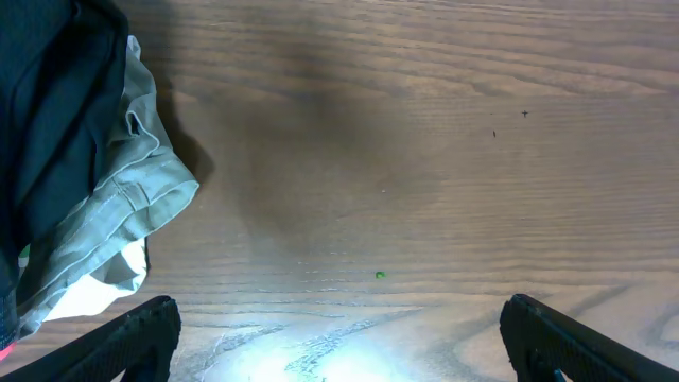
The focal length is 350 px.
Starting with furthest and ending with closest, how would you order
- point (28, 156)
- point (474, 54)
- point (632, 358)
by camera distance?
point (474, 54)
point (28, 156)
point (632, 358)

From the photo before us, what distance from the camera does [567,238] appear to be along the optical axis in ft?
1.00

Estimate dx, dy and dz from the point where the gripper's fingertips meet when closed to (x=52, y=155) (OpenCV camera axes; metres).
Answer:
(-0.146, -0.052, 0.078)

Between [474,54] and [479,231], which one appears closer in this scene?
[479,231]

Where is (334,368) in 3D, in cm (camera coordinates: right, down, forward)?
(-0.6, 13.7, 26.5)

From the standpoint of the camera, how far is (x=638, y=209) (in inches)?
12.58

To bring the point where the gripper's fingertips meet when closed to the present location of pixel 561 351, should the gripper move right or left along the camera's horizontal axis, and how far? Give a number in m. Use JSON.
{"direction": "right", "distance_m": 0.047}

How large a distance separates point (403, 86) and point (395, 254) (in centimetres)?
14.7

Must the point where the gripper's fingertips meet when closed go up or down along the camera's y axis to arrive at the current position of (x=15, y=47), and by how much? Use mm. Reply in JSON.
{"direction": "up", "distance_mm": 93}

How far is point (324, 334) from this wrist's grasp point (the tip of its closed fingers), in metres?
0.19

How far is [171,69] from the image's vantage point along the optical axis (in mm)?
282

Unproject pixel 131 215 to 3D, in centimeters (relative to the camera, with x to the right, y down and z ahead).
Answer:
(-13.7, 1.6, 22.0)

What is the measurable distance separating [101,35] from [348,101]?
0.585 ft

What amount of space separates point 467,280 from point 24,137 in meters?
0.30

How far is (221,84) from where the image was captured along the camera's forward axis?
0.938ft

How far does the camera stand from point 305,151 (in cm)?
28.7

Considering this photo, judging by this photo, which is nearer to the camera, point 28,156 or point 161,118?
point 28,156

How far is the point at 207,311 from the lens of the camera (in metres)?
0.26

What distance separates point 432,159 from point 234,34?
0.661 ft

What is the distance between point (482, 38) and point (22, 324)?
16.19 inches

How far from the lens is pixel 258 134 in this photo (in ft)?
0.93

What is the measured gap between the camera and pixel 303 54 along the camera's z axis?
0.983 feet

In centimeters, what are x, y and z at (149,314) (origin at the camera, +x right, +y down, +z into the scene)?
(-4.7, 3.0, 8.2)

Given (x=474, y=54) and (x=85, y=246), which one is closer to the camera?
(x=85, y=246)

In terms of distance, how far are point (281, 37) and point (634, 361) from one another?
308 millimetres

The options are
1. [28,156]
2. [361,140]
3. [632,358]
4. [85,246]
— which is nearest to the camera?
[632,358]

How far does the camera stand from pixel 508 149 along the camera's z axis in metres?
0.31
